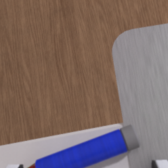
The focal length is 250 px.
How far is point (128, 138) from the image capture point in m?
0.14

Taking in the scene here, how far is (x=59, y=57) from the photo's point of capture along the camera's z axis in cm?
116.2

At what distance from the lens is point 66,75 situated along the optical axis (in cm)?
113.1

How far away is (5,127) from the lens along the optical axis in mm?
1098

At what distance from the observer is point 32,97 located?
112.3cm

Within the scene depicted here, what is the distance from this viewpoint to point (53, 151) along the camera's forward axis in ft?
0.53
